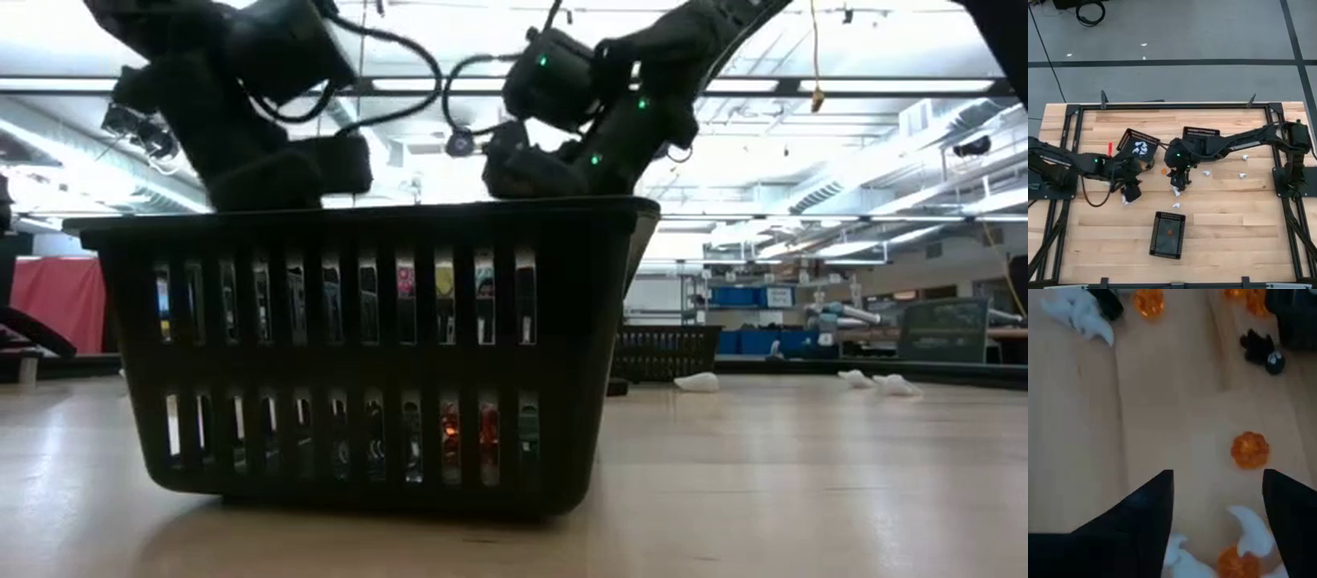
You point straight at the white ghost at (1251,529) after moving 2 cm right and 4 cm down.
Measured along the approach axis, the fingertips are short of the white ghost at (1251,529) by 2 cm.
